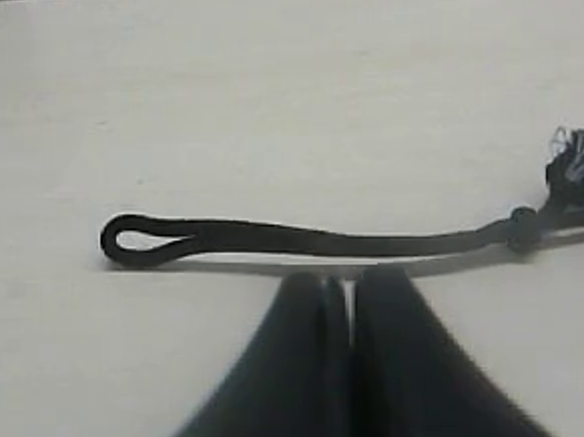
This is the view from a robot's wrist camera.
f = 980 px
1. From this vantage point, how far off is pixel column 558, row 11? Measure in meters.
0.605 m.
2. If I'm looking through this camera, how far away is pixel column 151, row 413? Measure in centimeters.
37.6 cm.
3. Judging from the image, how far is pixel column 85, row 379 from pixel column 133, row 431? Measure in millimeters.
36 mm.
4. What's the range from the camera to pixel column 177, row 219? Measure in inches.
18.5 in.
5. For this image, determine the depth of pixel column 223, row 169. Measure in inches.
19.7 in.
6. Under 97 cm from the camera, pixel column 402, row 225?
Yes.
